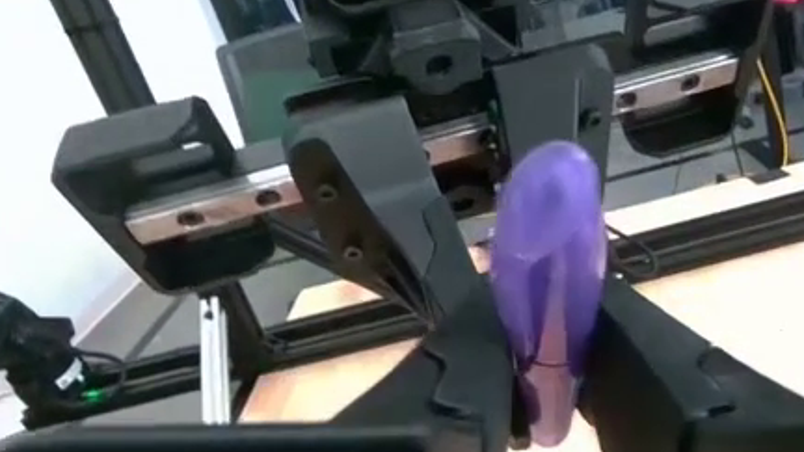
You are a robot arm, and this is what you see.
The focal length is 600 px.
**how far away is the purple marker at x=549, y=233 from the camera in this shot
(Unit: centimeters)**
The camera is 7.7 centimeters from the purple marker at x=549, y=233.

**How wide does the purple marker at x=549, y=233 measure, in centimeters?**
1.5 centimeters or so.

